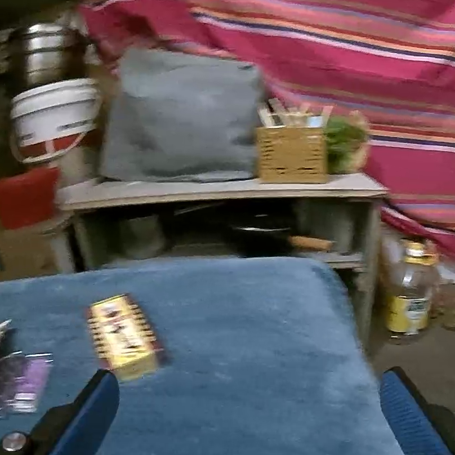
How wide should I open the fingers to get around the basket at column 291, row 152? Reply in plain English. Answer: I'd say 15.0cm.
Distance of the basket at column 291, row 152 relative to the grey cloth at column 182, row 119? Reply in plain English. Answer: I get 27.0cm.
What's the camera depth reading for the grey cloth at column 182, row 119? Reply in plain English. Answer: That's 75.5cm.
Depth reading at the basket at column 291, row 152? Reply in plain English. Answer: About 73.5cm.
